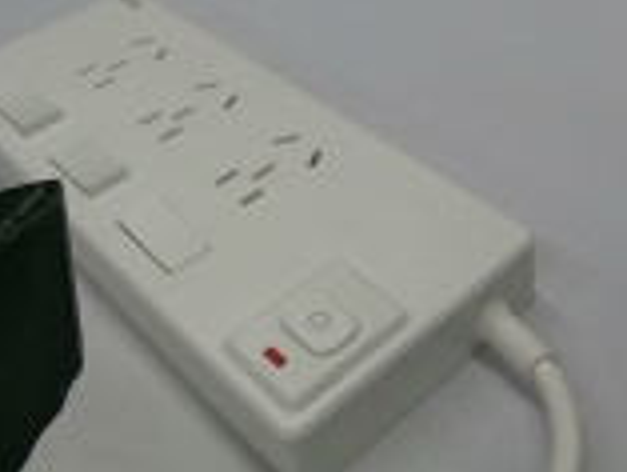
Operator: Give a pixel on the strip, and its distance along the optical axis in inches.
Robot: (233, 222), 9.6 inches
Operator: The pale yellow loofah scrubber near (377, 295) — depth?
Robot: not found
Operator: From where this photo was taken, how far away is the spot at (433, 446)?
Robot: about 8.4 inches
